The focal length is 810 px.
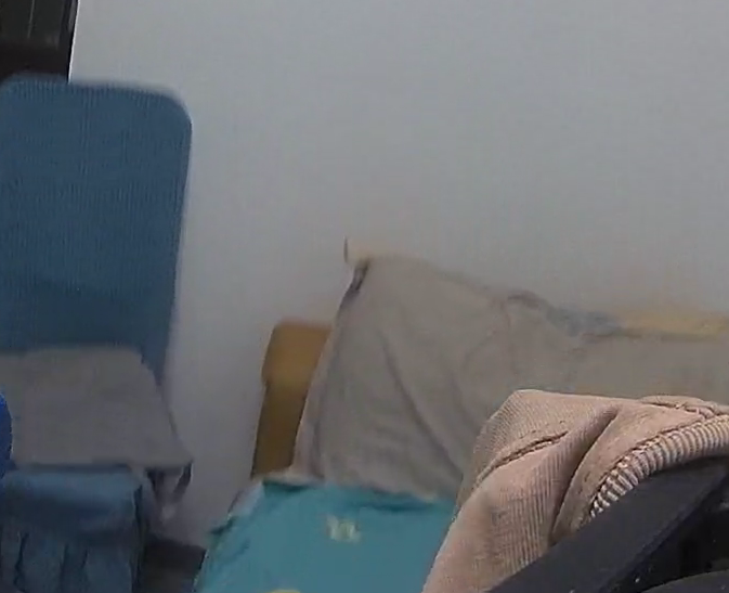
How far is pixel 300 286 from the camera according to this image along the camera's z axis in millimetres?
1263

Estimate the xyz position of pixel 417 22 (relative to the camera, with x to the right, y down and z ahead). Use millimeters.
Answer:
(87, -411, 1170)

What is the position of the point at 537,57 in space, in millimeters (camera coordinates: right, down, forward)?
(272, -356, 1176)

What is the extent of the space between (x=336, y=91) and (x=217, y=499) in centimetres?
70.6

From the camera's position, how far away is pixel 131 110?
121.3cm

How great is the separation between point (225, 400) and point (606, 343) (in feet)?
2.00

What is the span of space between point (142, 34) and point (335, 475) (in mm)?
735

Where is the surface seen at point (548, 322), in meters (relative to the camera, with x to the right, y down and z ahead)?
(0.276, 0.042, 1.189)

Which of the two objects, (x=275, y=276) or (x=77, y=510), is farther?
(x=275, y=276)

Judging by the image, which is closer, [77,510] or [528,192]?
[77,510]

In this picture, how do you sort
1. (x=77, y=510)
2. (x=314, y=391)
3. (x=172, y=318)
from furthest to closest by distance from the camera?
(x=172, y=318), (x=314, y=391), (x=77, y=510)

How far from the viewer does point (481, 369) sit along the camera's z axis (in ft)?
3.64

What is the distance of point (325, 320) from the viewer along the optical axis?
4.175 ft

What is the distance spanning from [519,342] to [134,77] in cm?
71.5

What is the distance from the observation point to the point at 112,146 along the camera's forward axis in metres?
1.22

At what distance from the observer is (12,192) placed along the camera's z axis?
1201 mm

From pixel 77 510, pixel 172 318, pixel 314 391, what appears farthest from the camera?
pixel 172 318

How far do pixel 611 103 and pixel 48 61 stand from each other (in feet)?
3.01

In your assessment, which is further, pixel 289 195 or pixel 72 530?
pixel 289 195

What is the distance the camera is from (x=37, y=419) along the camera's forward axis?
1088 millimetres

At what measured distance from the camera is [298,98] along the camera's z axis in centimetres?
120.2

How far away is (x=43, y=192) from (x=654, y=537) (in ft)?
4.16

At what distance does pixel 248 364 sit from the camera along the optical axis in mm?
1293
